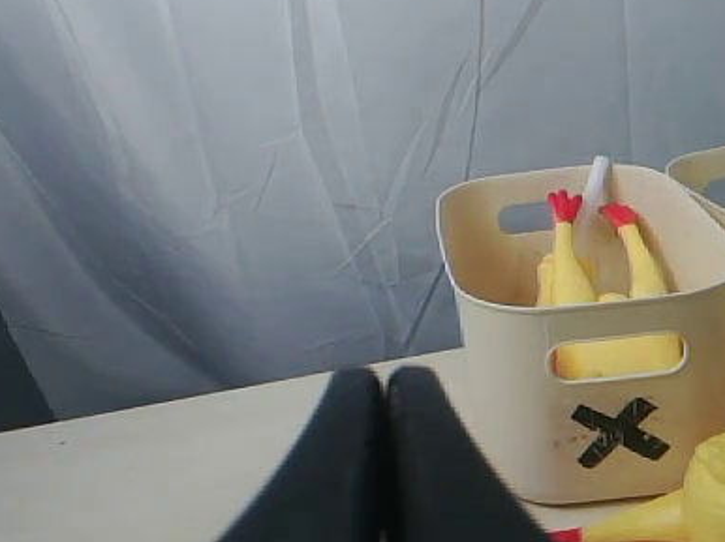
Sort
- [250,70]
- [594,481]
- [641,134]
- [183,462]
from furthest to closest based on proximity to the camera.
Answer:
[641,134]
[250,70]
[183,462]
[594,481]

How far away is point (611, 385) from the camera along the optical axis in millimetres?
545

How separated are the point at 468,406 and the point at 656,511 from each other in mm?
181

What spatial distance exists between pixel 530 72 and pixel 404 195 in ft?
0.552

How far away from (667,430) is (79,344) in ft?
2.163

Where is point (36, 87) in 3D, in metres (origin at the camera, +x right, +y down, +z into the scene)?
(-0.302, -0.171, 0.855)

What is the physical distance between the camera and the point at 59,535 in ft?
2.070

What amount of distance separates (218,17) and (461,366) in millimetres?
372

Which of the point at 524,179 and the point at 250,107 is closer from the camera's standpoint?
the point at 524,179

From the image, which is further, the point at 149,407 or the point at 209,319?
the point at 209,319

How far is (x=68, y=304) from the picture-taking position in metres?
0.985

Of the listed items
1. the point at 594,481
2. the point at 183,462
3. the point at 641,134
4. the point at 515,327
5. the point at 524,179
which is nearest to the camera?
the point at 515,327

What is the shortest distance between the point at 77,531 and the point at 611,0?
0.621m

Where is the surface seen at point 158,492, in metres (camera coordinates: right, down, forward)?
(-0.140, 0.151, 0.660)

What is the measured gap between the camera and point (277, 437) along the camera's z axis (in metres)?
0.703

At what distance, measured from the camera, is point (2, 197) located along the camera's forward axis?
92.4 centimetres

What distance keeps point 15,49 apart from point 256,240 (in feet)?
0.930

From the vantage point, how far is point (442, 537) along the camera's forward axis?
80 millimetres

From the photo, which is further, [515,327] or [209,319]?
[209,319]

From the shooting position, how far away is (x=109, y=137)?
0.866m

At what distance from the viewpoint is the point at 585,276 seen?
26.14 inches

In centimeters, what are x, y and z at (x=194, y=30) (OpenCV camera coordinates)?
(-15.1, -21.6, 81.8)

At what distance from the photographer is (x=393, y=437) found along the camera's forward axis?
0.098 metres
